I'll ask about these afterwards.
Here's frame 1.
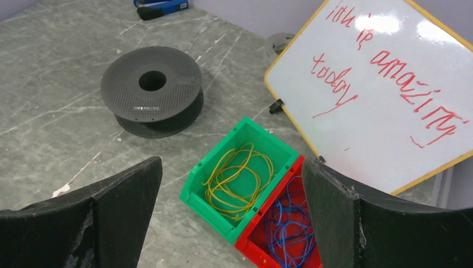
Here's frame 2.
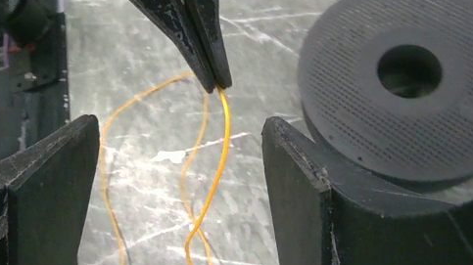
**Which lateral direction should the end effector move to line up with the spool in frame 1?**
Left

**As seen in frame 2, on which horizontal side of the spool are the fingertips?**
Left

